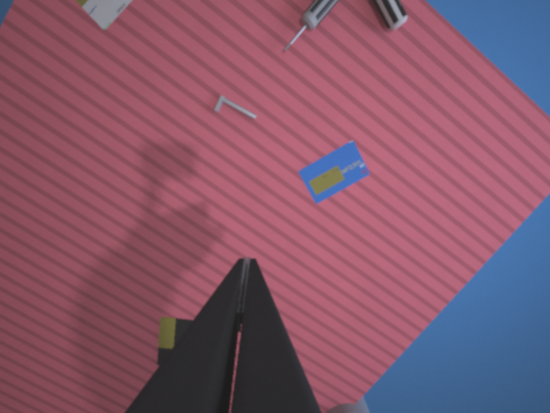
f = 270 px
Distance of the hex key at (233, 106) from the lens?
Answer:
About 34 cm
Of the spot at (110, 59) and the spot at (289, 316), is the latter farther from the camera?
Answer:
Yes
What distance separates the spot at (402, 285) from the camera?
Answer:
About 41 cm
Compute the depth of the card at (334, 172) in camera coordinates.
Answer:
About 37 cm
